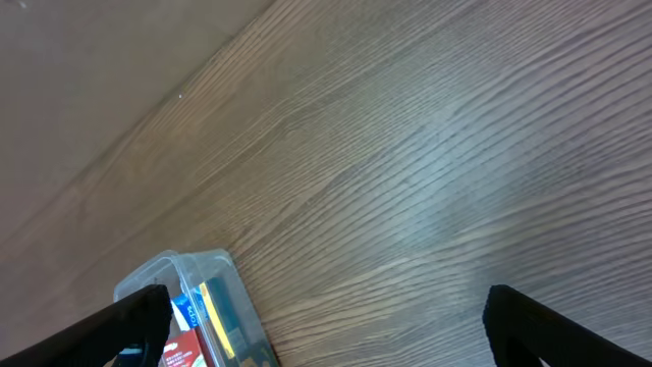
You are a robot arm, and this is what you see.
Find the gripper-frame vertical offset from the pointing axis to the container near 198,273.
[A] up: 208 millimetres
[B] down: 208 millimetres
[B] down: 208 millimetres
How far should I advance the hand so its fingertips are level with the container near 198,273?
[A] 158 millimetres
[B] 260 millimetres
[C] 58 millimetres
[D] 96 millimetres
[B] 260 millimetres
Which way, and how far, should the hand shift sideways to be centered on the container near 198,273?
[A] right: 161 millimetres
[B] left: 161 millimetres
[B] left: 161 millimetres
